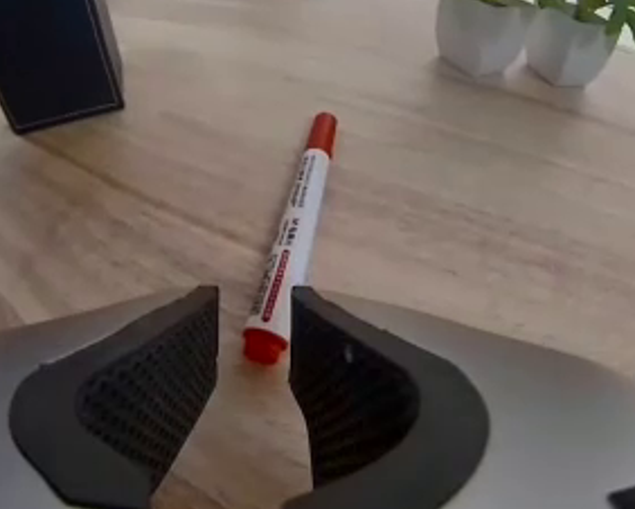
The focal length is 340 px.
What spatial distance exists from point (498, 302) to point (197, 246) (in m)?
0.14

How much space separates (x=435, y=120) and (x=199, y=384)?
8.36 inches

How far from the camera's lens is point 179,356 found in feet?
0.29

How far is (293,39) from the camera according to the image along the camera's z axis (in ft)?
0.94

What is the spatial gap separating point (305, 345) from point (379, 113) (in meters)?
0.17

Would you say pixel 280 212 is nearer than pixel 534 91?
Yes

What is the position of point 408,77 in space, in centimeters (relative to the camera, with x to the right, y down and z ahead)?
(8.1, -14.0, 25.5)

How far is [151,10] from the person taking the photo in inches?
12.98

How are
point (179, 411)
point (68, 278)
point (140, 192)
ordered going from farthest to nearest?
point (140, 192)
point (68, 278)
point (179, 411)

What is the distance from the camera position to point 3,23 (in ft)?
0.38

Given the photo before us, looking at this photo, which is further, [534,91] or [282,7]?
[282,7]

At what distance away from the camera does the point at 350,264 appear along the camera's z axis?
157mm

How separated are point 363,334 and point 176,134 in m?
0.17

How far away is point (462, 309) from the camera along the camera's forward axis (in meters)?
0.15

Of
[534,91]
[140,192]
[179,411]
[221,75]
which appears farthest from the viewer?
[534,91]

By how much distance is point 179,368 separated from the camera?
8.9cm

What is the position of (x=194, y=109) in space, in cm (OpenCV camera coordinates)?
(-8.5, -9.8, 21.1)

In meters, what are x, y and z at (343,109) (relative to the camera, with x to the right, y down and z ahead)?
(0.021, -0.099, 0.223)

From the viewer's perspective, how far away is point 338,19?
0.33 metres

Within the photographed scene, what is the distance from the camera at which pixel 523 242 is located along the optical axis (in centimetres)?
17.1

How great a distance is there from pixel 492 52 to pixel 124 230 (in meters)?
0.30

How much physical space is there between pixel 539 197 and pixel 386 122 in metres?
0.11
